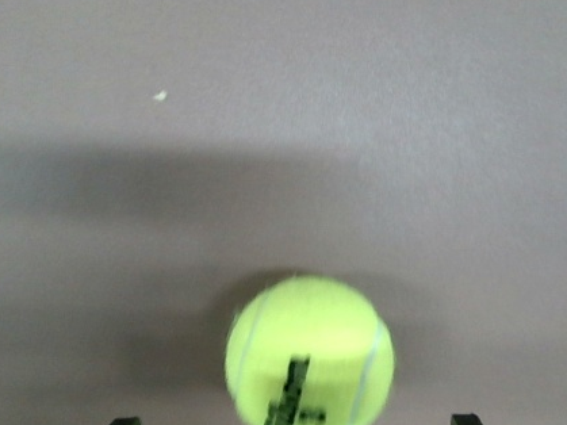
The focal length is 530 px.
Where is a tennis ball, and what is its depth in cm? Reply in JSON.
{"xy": [309, 370], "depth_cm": 19.0}
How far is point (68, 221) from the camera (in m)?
0.231
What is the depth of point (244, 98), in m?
0.229
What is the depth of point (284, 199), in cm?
23.7
